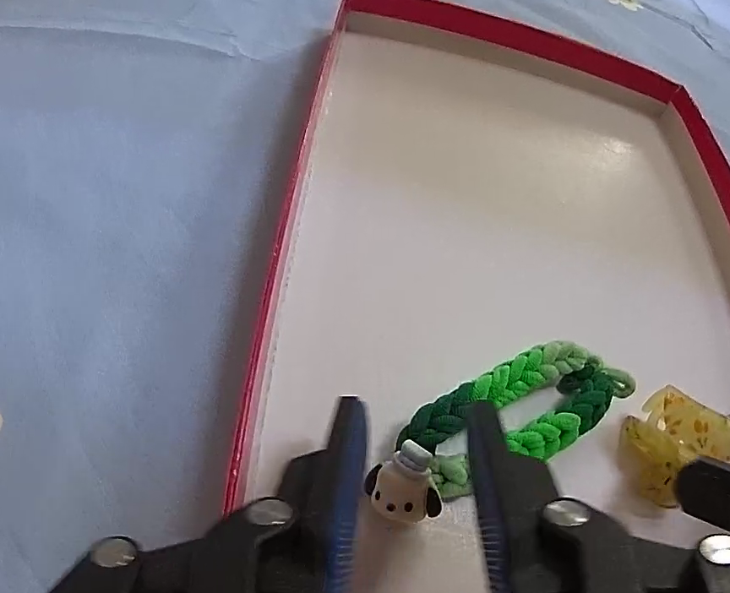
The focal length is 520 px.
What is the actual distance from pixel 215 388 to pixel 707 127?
0.931ft

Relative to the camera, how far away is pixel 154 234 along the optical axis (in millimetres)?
172

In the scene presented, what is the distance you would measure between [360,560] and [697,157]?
0.268 meters

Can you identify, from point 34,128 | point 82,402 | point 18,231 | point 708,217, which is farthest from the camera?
point 708,217

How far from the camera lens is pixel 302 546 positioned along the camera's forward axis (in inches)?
3.01

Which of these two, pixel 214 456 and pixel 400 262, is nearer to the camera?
pixel 214 456

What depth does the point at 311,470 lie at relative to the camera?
0.310 feet

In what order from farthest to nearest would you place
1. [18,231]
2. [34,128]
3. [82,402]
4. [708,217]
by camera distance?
[708,217] > [34,128] > [18,231] > [82,402]

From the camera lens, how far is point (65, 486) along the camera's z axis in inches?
4.80

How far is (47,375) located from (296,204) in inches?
4.07

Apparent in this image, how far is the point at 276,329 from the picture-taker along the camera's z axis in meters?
0.161

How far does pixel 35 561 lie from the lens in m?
0.108

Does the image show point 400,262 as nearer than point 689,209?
Yes

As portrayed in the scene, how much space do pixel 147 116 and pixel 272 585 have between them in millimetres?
193

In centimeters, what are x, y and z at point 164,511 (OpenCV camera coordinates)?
(-5.5, 5.8, 12.6)

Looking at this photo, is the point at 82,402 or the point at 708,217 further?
the point at 708,217

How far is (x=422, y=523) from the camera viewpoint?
0.137 m

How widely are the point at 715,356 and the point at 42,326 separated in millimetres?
258

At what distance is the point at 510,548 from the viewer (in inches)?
2.89

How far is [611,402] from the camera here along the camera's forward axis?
168 mm

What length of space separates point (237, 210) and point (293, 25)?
130 millimetres

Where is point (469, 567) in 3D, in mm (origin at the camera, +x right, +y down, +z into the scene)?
(28, 77, 132)

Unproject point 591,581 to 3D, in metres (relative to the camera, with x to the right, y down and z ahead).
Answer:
(0.030, 0.040, 0.060)
